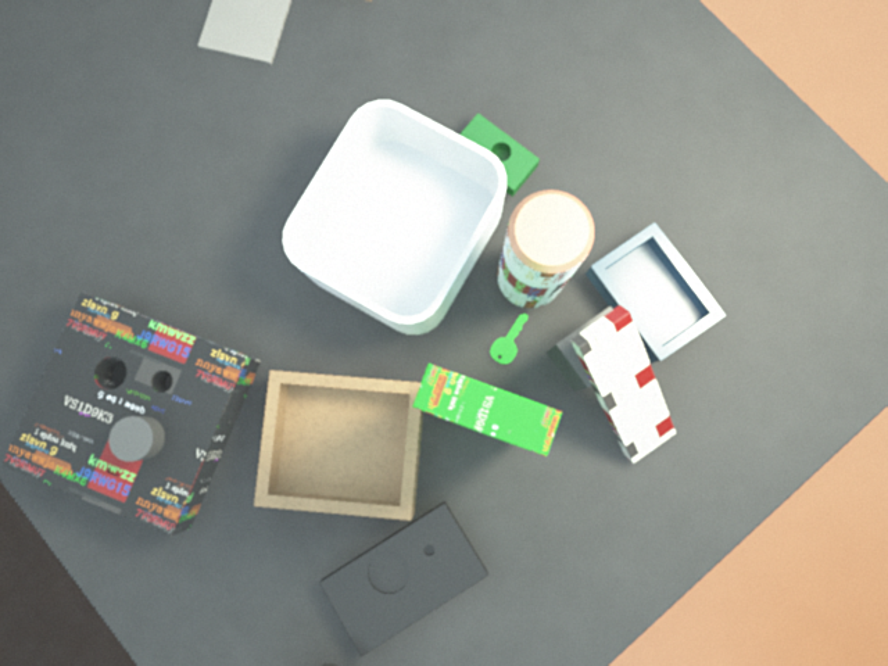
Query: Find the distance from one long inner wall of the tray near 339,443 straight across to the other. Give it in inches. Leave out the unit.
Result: 3.3
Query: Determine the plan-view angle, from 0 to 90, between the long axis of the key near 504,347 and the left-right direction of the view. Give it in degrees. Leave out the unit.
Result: 57
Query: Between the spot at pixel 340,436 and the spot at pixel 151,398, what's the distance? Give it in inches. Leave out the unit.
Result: 5.7
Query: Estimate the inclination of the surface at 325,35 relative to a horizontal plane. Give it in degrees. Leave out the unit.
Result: 0
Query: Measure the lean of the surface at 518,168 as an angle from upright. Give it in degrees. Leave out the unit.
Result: 89
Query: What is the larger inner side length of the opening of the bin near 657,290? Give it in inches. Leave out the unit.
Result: 2.9
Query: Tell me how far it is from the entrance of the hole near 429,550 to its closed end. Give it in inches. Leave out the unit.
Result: 0.2
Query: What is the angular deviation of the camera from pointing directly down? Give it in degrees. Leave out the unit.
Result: 8
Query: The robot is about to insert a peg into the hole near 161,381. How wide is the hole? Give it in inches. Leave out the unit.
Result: 0.7
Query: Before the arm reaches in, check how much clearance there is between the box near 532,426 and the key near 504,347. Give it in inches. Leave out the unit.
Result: 1.2
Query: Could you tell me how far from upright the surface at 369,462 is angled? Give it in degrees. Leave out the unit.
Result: 90
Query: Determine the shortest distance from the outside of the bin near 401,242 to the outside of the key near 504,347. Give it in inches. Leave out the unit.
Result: 1.8
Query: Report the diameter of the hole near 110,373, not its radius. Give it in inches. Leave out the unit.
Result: 1.0
